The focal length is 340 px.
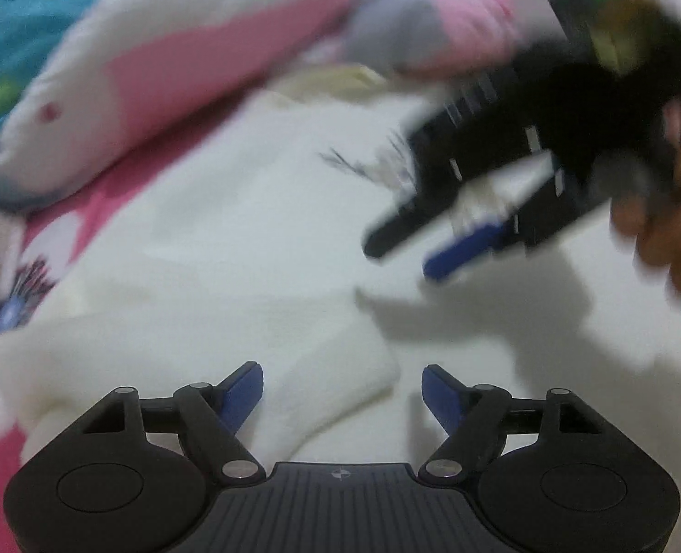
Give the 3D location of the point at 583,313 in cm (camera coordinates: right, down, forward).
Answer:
(17.9, 2.6, 20.6)

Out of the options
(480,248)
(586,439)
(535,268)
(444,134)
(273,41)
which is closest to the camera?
(586,439)

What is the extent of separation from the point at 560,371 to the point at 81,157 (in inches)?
18.22

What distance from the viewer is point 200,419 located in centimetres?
8.1

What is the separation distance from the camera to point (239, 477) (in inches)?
2.33

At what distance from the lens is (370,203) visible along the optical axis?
0.912 ft

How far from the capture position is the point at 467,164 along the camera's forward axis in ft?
0.402

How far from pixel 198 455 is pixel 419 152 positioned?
0.125m

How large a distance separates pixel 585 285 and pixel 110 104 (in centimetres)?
44.9

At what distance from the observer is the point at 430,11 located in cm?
30.8

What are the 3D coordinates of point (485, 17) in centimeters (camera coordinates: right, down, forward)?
(18.3, -33.1, 31.4)

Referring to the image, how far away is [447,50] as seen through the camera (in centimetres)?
34.5

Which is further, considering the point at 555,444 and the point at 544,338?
the point at 544,338

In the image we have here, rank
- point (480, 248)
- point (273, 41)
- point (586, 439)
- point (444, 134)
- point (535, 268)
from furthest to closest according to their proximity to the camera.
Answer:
1. point (273, 41)
2. point (535, 268)
3. point (480, 248)
4. point (444, 134)
5. point (586, 439)

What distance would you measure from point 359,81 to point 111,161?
1.001ft

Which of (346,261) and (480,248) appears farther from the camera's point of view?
(346,261)

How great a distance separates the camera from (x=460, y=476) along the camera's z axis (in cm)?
5.9

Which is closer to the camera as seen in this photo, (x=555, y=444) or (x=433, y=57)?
(x=555, y=444)

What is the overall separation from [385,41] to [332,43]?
6.3 centimetres

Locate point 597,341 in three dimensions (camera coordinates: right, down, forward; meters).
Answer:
(0.183, 0.044, 0.191)

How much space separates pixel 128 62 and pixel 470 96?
29.6 centimetres

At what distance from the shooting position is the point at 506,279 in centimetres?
22.6

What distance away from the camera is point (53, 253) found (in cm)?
25.8
